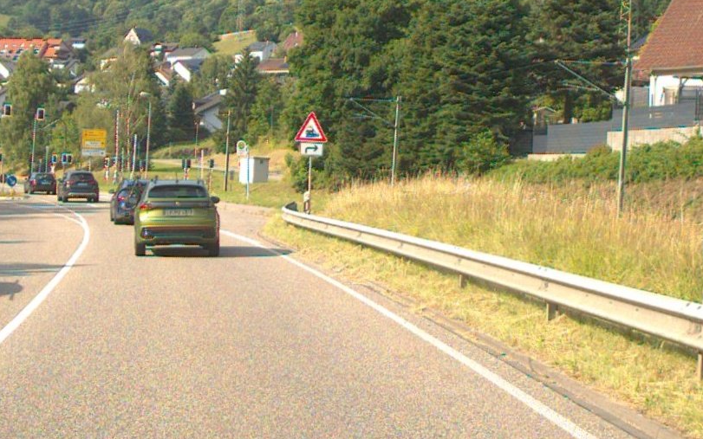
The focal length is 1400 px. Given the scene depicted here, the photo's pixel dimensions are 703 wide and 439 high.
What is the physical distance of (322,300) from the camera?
59.1 ft

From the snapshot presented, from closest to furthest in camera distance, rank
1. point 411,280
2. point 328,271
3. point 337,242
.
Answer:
point 411,280 → point 328,271 → point 337,242

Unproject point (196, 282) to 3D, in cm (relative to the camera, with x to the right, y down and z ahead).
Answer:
(-230, 90, 2067)

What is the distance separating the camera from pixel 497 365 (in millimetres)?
11935

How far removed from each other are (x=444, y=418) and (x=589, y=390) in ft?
5.40

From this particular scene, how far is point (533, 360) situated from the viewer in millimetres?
11910

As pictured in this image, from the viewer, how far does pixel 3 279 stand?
21.3 m

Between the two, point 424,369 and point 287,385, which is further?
point 424,369

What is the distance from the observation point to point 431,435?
8.63 m

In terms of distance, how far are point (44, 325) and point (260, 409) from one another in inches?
226

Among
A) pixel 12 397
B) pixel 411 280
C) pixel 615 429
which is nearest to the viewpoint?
pixel 615 429

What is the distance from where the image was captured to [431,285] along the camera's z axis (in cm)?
1798

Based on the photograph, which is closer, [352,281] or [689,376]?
[689,376]

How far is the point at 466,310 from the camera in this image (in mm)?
15381

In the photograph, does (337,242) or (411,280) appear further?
(337,242)

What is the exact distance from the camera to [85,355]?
12083 mm

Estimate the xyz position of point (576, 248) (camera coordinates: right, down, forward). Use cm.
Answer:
(298, 36, 1886)

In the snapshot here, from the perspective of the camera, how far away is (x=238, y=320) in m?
15.3

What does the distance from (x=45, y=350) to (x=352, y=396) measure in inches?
140

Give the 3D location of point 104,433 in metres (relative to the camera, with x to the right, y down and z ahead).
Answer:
(-1.50, 1.24, 8.48)

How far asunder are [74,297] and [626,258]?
23.0 ft

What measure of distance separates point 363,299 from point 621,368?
8131mm

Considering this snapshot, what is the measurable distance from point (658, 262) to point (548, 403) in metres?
7.06
